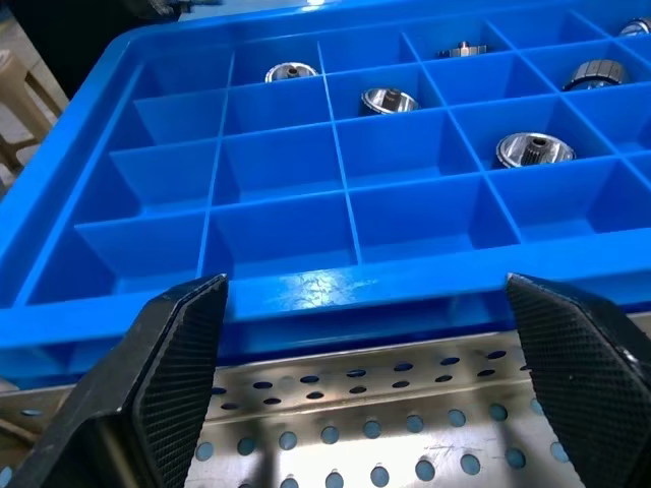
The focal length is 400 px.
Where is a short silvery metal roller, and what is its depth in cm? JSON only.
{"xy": [521, 149], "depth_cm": 18.1}
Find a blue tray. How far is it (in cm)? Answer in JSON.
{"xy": [161, 185], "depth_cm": 20.5}
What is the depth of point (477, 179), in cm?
15.6
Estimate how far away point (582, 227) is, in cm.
17.3
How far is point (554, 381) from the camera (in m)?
0.079
